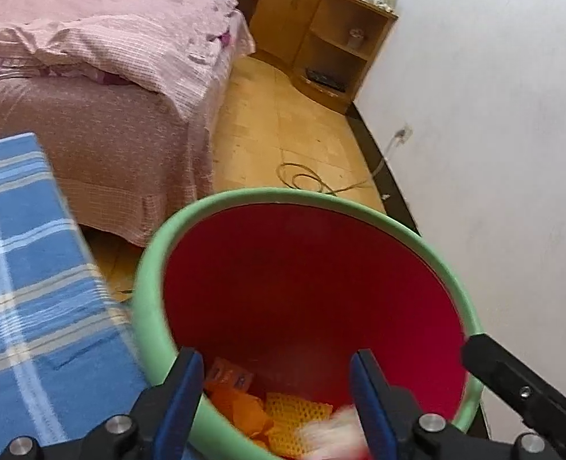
distance from camera to the spot at 353,91 ... 227 centimetres.
the spot at 134,357-the spot at 204,140 closer to camera ... The spot at 134,357.
distance camera to the spot at 365,143 ... 196 centimetres.
